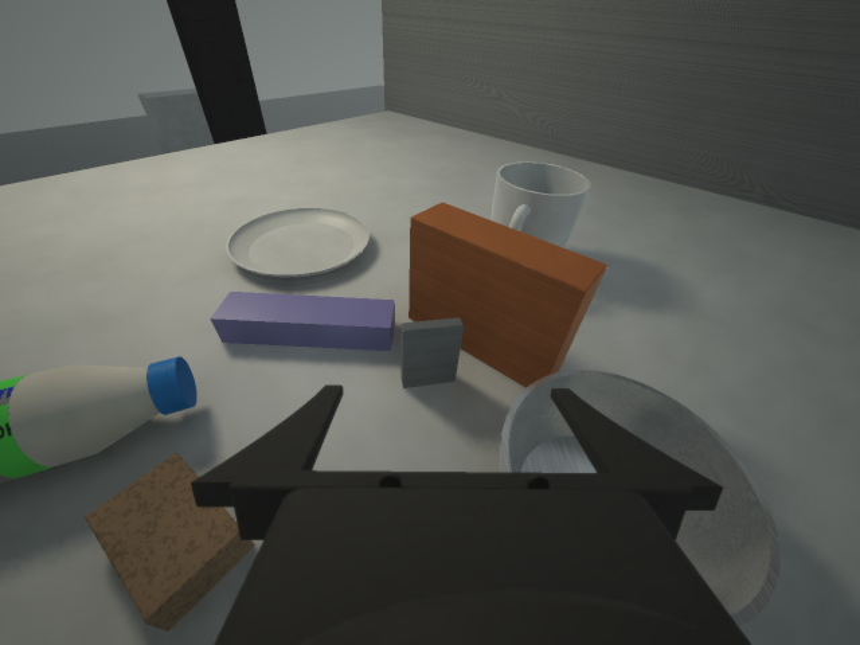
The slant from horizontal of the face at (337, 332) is 89 degrees.
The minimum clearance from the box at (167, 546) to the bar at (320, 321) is 9.4 cm.
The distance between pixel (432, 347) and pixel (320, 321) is 8.5 cm.
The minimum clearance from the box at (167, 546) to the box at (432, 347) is 11.2 cm.
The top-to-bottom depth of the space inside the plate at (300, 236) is 1.1 cm.
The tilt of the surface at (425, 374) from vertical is 0 degrees.
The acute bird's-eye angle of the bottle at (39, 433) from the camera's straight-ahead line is 62 degrees.
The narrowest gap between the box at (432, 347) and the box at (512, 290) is 2.3 cm.
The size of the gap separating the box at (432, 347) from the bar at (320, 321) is 2.8 cm.
